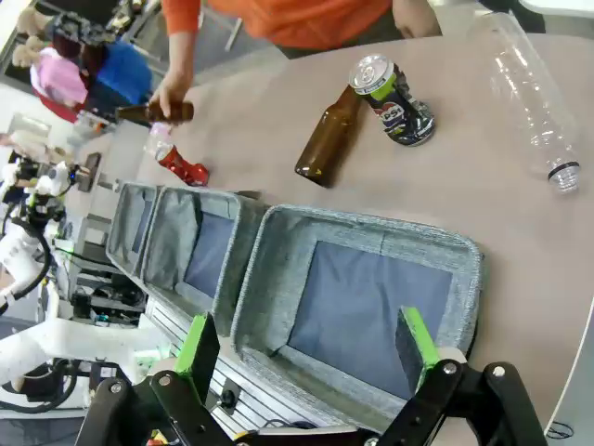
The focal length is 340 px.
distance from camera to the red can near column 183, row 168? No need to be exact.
I'd estimate 27 inches.
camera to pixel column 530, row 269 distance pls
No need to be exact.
Looks like 12 inches.
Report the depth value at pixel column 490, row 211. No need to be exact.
Estimated at 14 inches.
